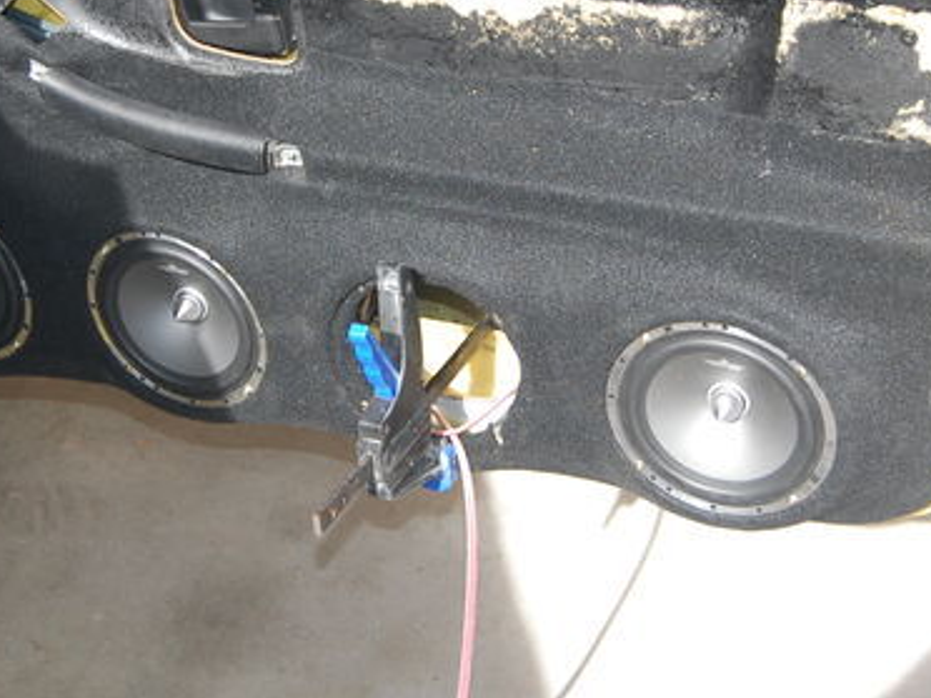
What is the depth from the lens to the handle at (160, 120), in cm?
146.9
